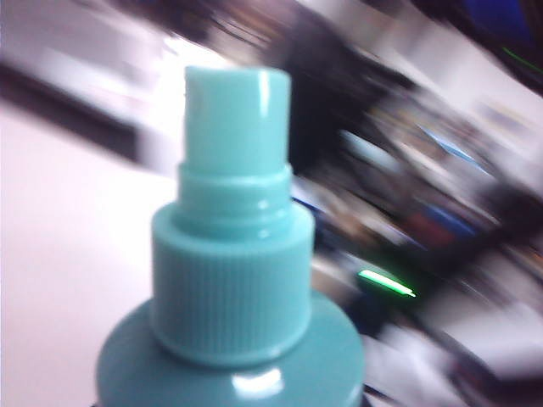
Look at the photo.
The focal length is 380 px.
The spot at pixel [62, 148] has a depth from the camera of 38.0 cm.
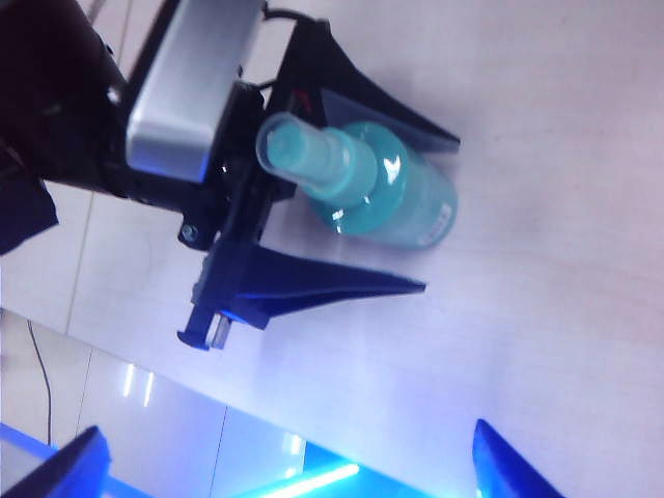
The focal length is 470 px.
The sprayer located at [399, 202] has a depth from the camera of 18.2 cm.
